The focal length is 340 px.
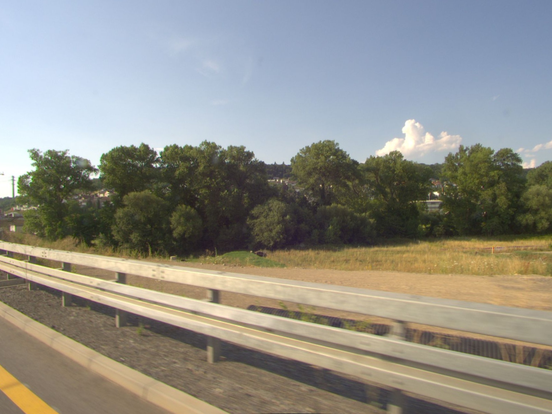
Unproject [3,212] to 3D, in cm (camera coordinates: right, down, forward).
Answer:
(-5311, 111, 6862)

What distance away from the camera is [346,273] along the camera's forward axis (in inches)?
553

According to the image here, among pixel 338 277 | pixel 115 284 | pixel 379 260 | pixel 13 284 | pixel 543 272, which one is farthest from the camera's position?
pixel 379 260

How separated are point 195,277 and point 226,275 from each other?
119 centimetres

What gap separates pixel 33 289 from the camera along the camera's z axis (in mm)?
7407

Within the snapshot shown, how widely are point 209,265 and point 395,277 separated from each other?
8.60m

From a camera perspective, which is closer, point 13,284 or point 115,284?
point 13,284

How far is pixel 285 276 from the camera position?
13035 millimetres

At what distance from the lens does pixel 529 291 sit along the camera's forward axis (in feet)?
34.8

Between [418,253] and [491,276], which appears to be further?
[418,253]

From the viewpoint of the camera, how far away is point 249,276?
13.2m

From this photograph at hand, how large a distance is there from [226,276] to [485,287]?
30.4ft

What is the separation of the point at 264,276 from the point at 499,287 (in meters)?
8.28

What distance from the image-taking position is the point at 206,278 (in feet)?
41.7

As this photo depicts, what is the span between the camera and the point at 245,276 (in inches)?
523

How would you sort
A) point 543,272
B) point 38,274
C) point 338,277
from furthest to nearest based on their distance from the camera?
point 543,272, point 338,277, point 38,274

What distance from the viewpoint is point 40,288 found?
24.6 feet

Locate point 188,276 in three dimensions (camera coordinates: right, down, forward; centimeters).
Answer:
(-337, 258, 1325)

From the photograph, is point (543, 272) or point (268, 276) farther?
point (543, 272)

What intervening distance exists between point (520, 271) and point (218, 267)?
13602 millimetres

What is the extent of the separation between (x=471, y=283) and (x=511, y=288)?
122cm

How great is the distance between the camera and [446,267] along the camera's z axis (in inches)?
637

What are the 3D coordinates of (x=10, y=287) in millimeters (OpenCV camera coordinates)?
(-5808, 1692, 7663)
